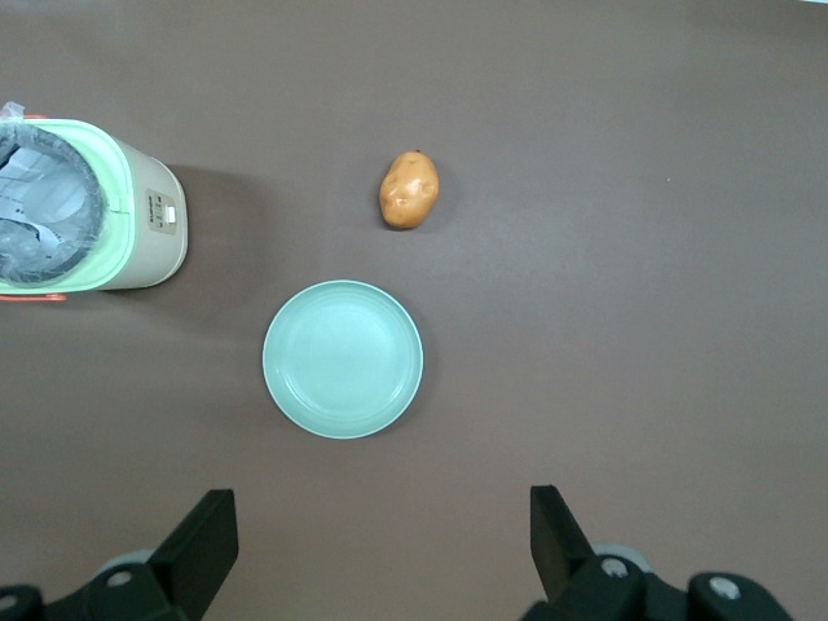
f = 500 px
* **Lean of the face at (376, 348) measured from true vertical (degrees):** 89°
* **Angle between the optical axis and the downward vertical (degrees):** 3°
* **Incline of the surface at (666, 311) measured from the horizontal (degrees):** 0°
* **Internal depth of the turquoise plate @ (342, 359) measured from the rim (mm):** 14 mm
